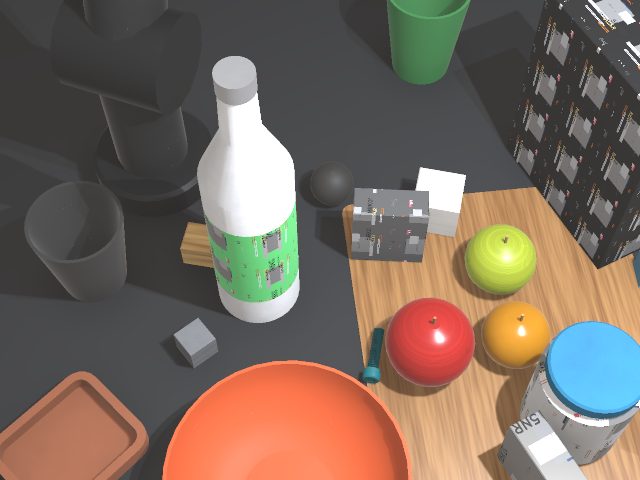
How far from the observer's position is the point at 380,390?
2.852ft

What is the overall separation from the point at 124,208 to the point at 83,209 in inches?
2.62

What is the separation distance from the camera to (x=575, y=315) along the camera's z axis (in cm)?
90.8

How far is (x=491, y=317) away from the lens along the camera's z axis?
2.809 ft

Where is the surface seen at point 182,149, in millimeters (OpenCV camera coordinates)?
(-133, -87, 949)

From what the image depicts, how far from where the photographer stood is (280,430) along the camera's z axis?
33.18 inches

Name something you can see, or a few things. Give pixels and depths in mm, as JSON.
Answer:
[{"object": "cup", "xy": [79, 234], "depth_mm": 925}, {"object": "bolt", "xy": [374, 358], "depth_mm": 873}]

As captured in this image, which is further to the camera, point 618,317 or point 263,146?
point 618,317

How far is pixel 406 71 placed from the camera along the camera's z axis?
1.043 metres

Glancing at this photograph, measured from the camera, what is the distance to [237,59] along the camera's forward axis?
0.676 meters

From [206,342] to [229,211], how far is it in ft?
0.537

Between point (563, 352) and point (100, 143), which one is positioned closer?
point (563, 352)

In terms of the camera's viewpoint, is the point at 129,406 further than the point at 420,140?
No

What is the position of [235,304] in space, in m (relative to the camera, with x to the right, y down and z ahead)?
(-0.076, 0.058, 0.886)

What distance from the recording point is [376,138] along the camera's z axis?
1.018 metres

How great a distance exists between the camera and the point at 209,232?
0.810 m

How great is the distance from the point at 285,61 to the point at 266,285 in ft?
1.068

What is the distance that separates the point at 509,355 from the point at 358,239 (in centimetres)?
17.4
